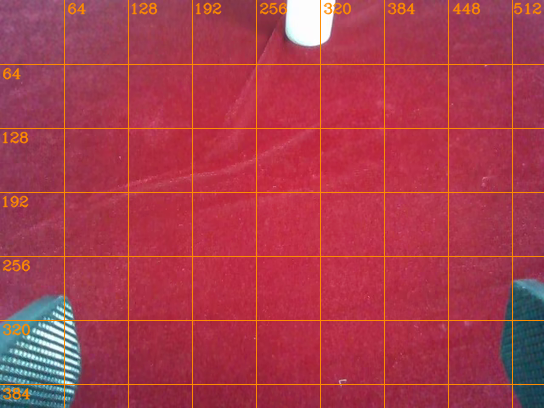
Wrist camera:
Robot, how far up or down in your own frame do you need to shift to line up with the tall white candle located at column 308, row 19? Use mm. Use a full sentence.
Aligning the fingers with the tall white candle located at column 308, row 19, as seen in the wrist camera, takes a vertical move of 35 mm up.

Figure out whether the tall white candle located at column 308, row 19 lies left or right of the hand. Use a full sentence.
The tall white candle located at column 308, row 19 lies to the gripper's right.

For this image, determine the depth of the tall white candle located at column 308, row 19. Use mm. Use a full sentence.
The scene depth at the tall white candle located at column 308, row 19 is 516 mm.

